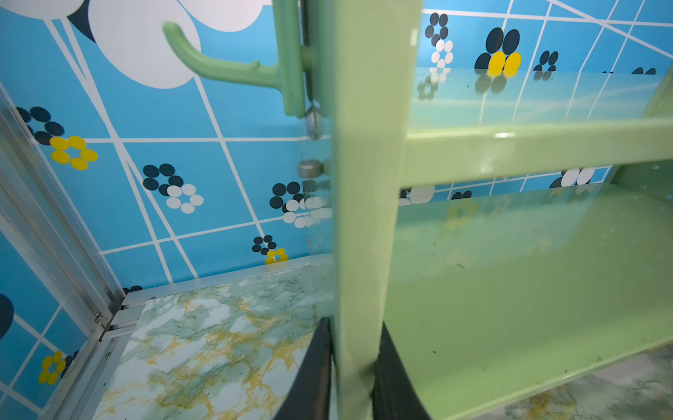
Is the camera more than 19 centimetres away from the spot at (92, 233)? Yes.
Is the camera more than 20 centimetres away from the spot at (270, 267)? Yes.
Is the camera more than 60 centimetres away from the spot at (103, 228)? No.
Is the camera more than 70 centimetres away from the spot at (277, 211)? No.
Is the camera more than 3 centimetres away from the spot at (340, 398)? Yes.
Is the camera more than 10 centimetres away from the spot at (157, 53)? Yes.
